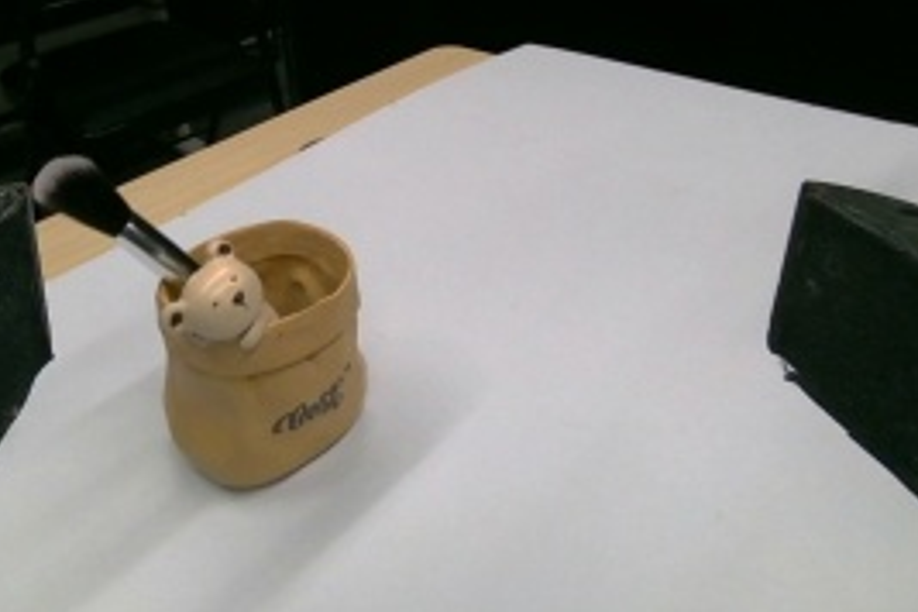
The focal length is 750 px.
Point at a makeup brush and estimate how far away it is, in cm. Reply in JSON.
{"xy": [77, 194], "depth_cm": 26.0}
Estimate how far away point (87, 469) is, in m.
0.307
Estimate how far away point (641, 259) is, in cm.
40.9
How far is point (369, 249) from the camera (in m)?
0.432
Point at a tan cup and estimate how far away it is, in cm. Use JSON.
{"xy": [263, 403], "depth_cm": 27.2}
